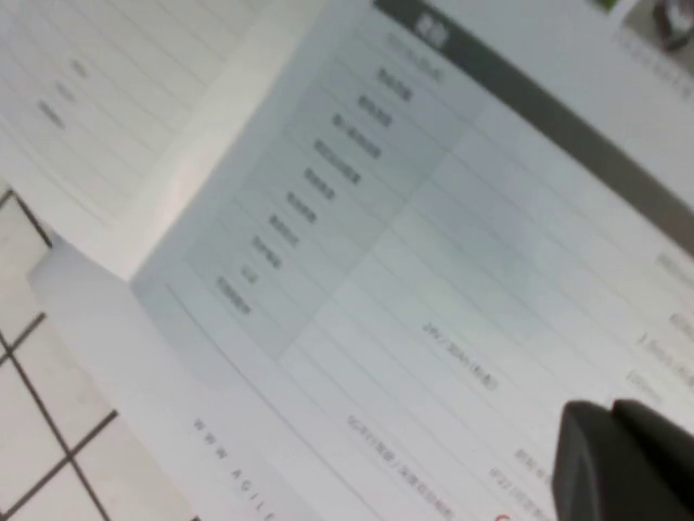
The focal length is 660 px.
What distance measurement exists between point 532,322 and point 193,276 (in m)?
0.099

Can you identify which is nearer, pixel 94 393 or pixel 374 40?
pixel 374 40

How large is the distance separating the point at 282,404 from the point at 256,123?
0.270ft

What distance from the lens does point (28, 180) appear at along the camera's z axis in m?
0.220

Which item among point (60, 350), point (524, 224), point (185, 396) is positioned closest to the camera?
point (524, 224)

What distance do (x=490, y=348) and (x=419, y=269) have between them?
0.028m

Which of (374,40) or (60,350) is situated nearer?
(374,40)

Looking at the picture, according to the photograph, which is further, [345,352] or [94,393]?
[94,393]

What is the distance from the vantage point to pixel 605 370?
16.1 cm

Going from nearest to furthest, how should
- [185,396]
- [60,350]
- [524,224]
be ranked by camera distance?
[524,224] < [185,396] < [60,350]

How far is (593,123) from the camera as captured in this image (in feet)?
0.537

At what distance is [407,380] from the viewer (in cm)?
17.8

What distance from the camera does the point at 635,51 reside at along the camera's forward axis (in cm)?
16.1

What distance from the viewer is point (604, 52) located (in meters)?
0.163

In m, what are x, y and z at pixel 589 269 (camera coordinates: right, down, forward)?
(0.060, -0.001, 0.164)

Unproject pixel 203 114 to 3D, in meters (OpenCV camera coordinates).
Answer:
(-0.043, -0.048, 0.200)

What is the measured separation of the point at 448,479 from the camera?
0.567 ft

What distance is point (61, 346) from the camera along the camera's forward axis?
0.247 meters

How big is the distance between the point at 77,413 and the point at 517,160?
17.8 cm

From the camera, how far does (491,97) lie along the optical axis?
17.2cm

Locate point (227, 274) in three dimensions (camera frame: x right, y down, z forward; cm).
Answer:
(-3.5, 0.0, 19.5)

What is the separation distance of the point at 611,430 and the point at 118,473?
0.602 feet
